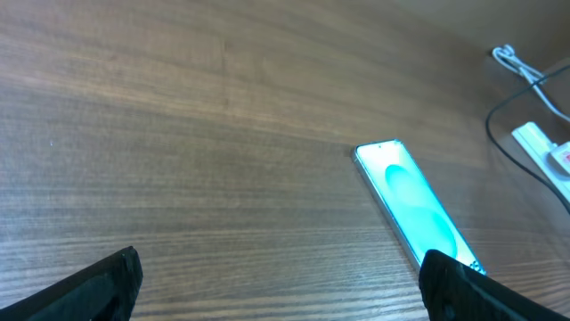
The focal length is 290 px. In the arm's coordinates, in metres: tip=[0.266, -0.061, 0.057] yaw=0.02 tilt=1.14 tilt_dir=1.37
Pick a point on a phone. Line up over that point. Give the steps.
Phone: pixel (426, 231)
Where the gripper would land: (220, 303)
Gap right in the image ≈ 0.166 m
Gap up in the image ≈ 0.067 m
Image right, in the arm's axes = (cos(yaw), sin(yaw)) = (cos(0.02), sin(0.02)) = (1.000, 0.020)
Image up, in the arm's axes = (-sin(yaw), cos(yaw)) = (-0.020, 1.000)
Move = gap right × image right + gap up × image up = 0.166 × (1.000, 0.020) + 0.067 × (-0.020, 1.000) = (0.165, 0.070) m
New position = tip + move = (0.266, -0.061) + (0.165, 0.070) = (0.431, 0.009) m
Length of the move = √(0.165² + 0.070²) = 0.179 m
Already lined up (within 0.02 m)? 0.179 ≥ 0.02, so no
